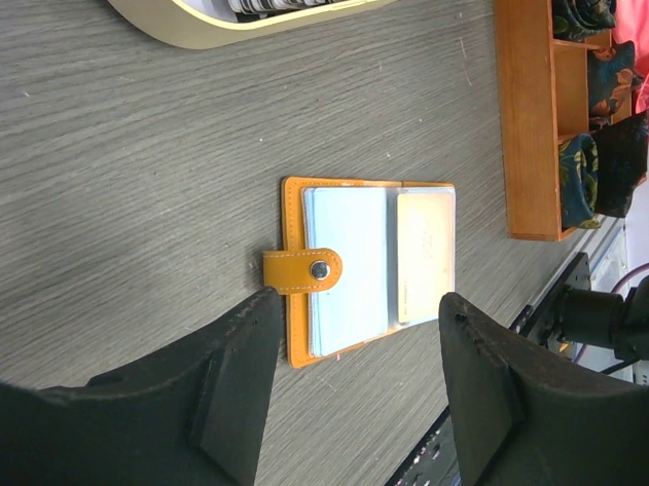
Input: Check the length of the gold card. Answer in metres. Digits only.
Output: 0.090
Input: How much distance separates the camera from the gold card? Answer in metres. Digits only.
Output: 0.301
